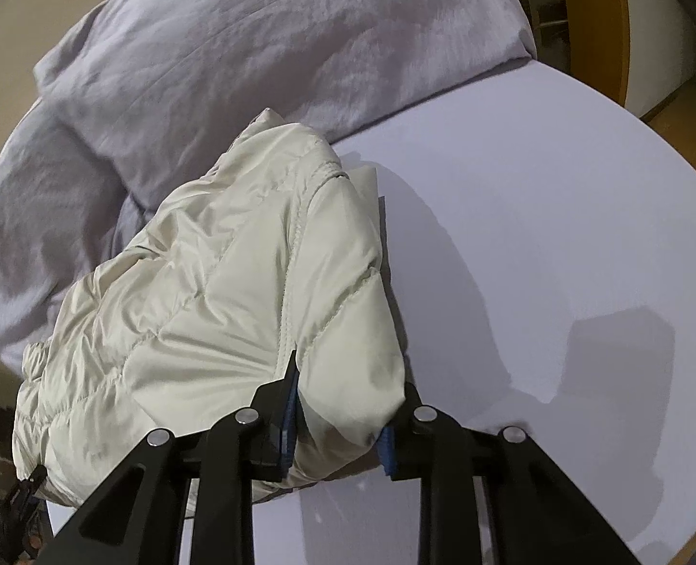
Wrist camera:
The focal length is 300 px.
3D distance between the spot at (x=431, y=48) and the spot at (x=331, y=138): 5.8 in
nearest to cam (the spot at (x=431, y=48)|the spot at (x=518, y=178)): the spot at (x=518, y=178)
depth to the spot at (x=566, y=260): 6.0 in
dist the spot at (x=518, y=178) to the spot at (x=477, y=245): 2.8 in
nearest to cam (the spot at (x=271, y=387)|the spot at (x=477, y=245)): the spot at (x=271, y=387)
